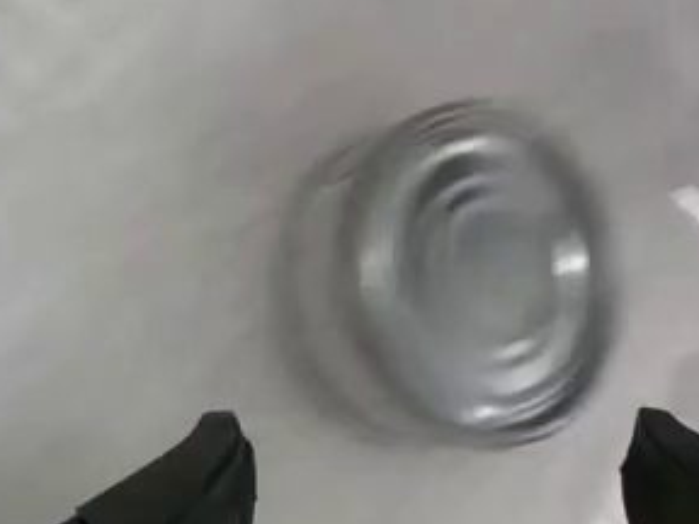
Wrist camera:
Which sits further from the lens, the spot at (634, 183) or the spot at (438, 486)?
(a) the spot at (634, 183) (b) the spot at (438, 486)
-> a
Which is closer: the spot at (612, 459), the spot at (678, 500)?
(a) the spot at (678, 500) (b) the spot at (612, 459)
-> a
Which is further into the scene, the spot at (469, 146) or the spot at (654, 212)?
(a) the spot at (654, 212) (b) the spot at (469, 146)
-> a
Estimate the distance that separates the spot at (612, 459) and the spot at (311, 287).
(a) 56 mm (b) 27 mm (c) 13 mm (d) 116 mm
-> d
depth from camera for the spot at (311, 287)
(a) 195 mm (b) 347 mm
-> a
